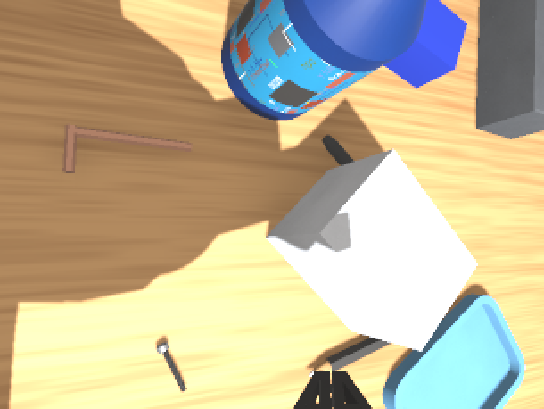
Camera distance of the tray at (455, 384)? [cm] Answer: Approx. 27.8 centimeters
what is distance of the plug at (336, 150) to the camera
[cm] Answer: Approx. 25.2 centimeters
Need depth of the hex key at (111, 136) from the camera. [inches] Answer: Approx. 8.2 inches
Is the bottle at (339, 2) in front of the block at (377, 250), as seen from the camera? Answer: Yes
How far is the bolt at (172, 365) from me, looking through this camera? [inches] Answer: Approx. 8.1 inches
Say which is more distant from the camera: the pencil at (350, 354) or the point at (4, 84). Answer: The pencil at (350, 354)
